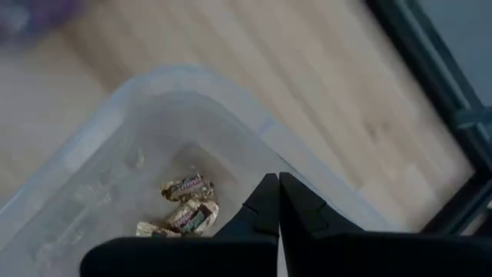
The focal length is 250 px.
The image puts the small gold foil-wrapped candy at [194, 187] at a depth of 24 centimeters.
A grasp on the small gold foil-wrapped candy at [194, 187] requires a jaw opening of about 2 centimeters.
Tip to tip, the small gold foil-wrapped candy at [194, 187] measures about 5 centimeters.
